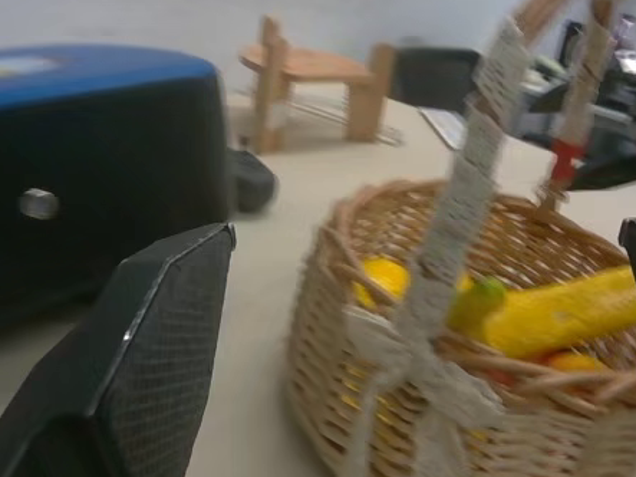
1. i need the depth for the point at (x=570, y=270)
349 mm
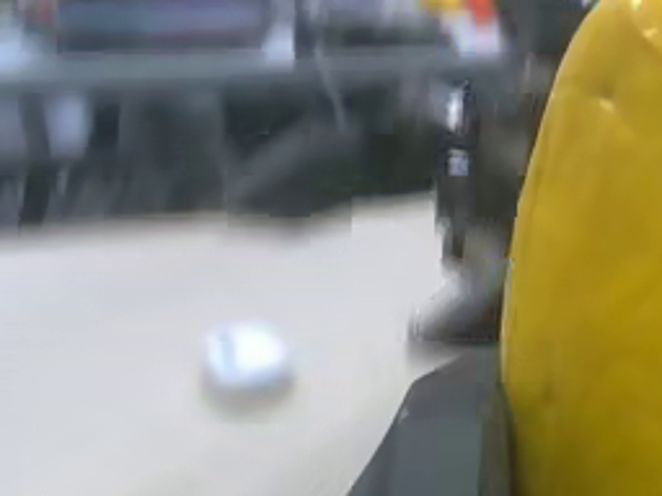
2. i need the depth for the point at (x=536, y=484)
73 mm
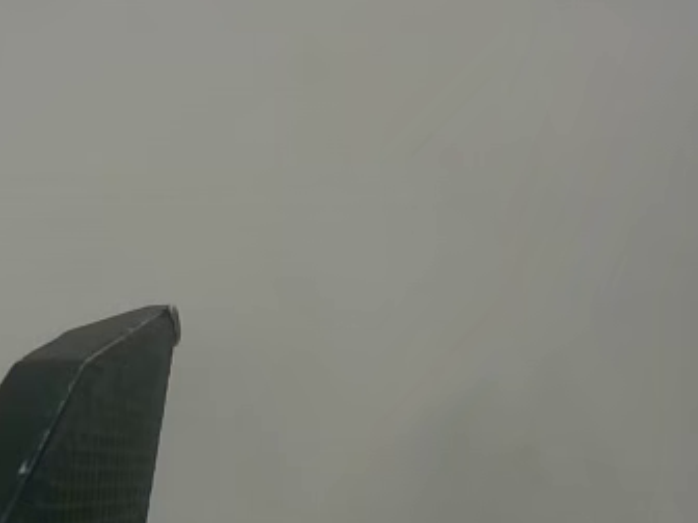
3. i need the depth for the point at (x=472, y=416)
141 mm
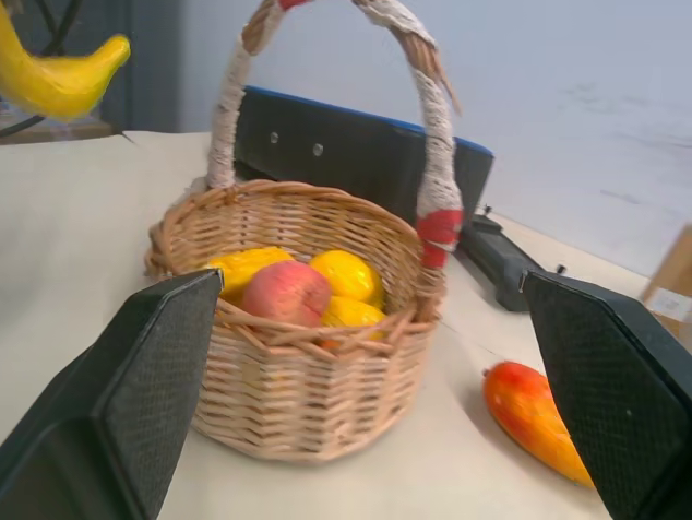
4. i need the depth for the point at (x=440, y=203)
227 mm
